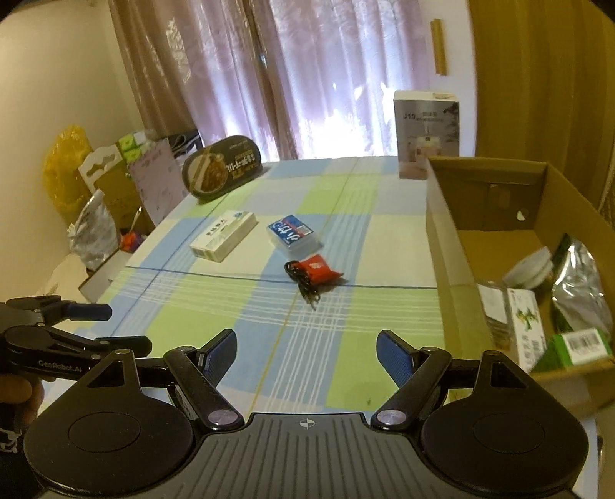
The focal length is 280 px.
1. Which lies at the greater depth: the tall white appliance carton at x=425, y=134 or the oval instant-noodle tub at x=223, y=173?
the oval instant-noodle tub
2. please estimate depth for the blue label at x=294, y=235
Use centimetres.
45.1 centimetres
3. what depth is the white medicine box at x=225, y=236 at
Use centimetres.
50.1 centimetres
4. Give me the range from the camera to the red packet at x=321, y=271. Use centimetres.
39.4 centimetres
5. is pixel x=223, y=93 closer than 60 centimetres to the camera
no
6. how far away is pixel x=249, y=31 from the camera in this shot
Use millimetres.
1115 millimetres
